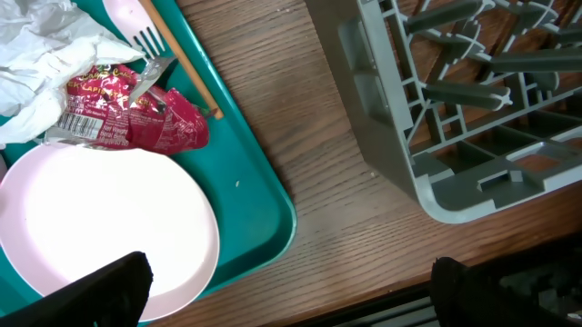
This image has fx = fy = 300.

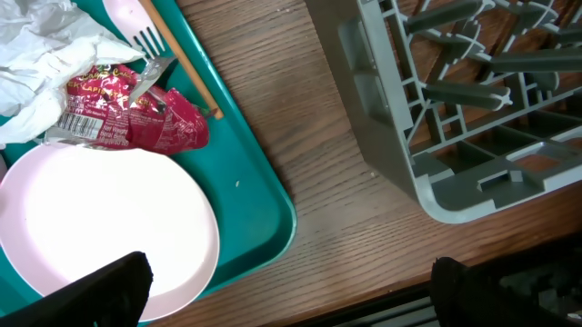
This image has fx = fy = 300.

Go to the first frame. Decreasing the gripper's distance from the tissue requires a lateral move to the left.
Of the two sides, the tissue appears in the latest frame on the left.
